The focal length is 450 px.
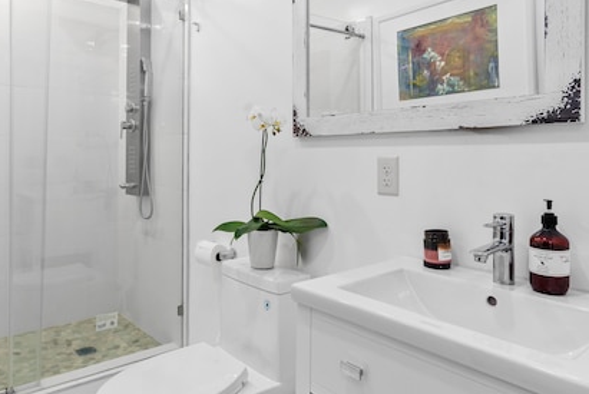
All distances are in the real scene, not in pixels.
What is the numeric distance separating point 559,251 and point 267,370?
0.94 m

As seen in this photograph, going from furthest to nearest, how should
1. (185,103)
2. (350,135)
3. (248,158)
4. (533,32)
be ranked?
(185,103), (248,158), (350,135), (533,32)

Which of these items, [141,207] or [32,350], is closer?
[32,350]

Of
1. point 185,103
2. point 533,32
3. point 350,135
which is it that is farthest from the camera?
point 185,103

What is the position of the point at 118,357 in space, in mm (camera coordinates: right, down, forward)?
(-901, 816, 2248)

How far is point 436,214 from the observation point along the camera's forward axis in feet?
4.27

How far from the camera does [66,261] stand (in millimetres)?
2179

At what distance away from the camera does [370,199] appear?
146 cm

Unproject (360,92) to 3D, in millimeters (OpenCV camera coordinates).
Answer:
(208, -339, 1466)

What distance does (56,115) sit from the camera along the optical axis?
2105 millimetres

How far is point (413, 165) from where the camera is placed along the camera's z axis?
1.35 meters

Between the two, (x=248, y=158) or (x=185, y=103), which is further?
(x=185, y=103)

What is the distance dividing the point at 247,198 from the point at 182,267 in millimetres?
694

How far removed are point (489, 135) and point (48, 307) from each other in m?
2.05

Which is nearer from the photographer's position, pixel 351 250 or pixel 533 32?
pixel 533 32

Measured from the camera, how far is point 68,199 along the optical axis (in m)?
2.15

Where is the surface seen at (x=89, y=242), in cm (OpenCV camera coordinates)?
(-106, 24, 225)

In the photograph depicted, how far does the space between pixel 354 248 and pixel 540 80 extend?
0.72 metres

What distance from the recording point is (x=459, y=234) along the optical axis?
4.14 ft

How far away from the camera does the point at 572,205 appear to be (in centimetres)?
107

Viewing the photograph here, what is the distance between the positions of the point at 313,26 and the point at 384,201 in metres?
0.69

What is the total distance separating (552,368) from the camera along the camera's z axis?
69 centimetres

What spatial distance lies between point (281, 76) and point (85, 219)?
1263 millimetres
